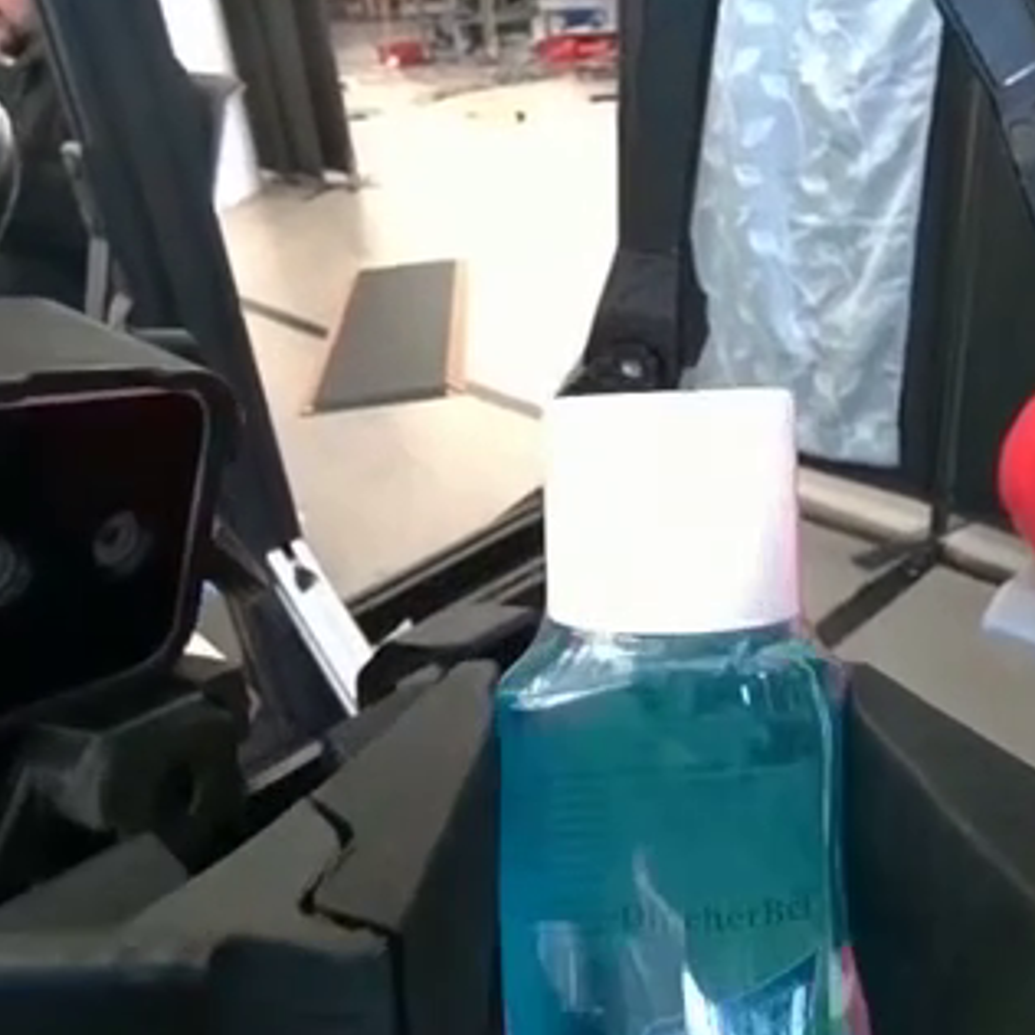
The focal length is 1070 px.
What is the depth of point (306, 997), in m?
0.05
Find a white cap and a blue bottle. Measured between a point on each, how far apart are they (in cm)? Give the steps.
White cap: at (673, 506), depth ≈ 9.1 cm
Blue bottle: at (679, 997), depth ≈ 8.6 cm
Difference across the image ≈ 4.0 cm
Depth difference = 9.1 - 8.6 = 0.5 cm
Total distance = sqrt(difference across the image^2 + depth difference^2) = sqrt(4.0^2 + 0.5^2) = 4.0 cm
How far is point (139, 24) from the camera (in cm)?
37.5
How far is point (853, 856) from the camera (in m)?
0.09
